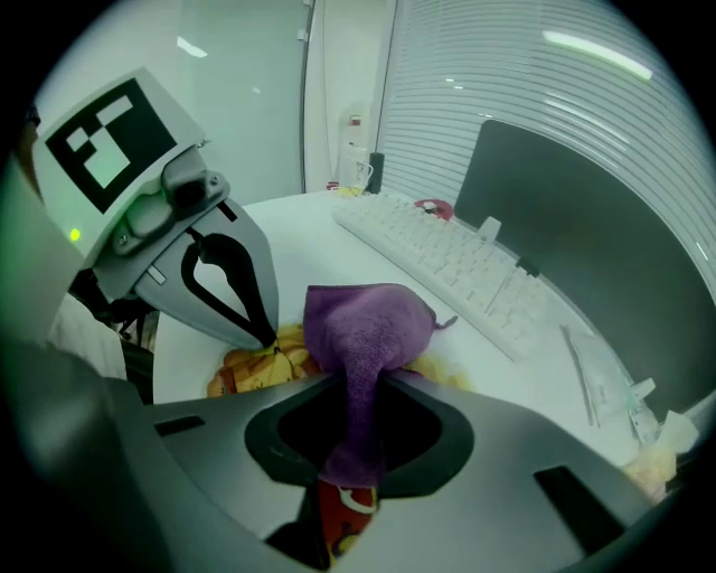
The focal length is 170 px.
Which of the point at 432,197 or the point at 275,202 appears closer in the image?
the point at 275,202

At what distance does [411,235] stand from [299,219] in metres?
0.224

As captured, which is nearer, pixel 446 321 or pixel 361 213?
pixel 446 321

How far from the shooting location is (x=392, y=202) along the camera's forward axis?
0.314 meters

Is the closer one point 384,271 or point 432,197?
point 384,271

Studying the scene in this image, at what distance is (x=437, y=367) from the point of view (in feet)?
0.438

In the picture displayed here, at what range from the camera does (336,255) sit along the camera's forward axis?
240 mm

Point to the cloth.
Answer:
(369, 319)

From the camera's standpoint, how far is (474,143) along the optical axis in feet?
0.971

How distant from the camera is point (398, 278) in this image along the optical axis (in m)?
0.215

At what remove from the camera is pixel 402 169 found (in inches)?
19.82

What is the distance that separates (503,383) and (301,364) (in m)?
0.191

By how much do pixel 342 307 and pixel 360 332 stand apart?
0.106 ft

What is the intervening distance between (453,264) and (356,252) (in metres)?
0.137

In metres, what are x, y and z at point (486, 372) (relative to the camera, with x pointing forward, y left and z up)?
(0.130, -0.122, -0.084)

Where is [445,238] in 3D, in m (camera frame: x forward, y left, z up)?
(0.234, -0.130, 0.070)

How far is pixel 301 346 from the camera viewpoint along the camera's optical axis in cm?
13.8

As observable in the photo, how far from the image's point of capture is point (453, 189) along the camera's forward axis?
394 mm
